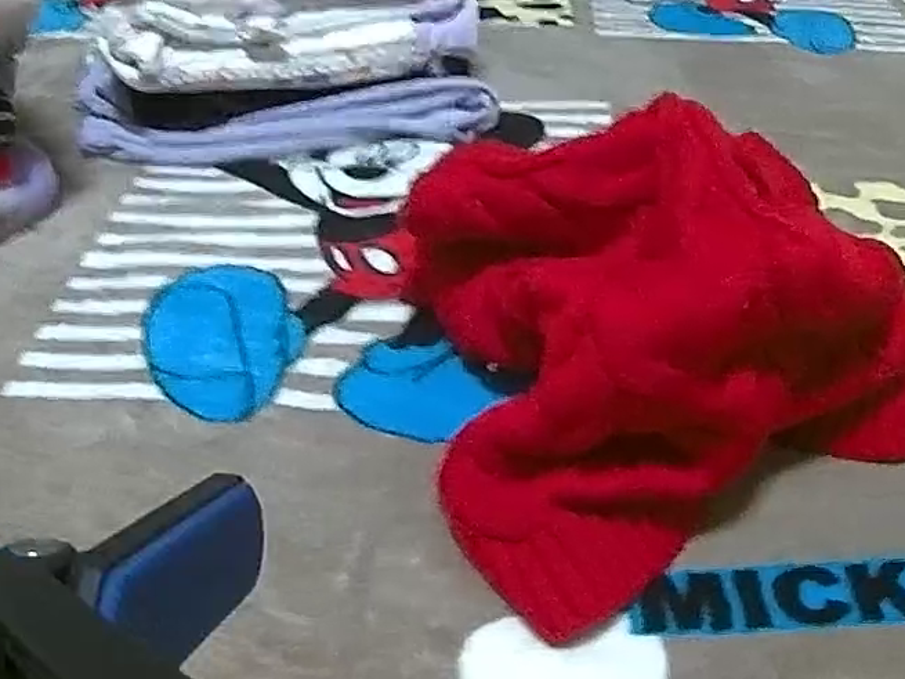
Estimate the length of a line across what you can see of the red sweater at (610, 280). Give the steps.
Actual size ≈ 15.9 cm
Edges: (536, 146), (730, 494)
Apparent size = √((730 − 536)² + (494 − 146)²) = 398 px
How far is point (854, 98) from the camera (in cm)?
75.4
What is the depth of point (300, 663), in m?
0.32
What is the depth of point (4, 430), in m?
0.39
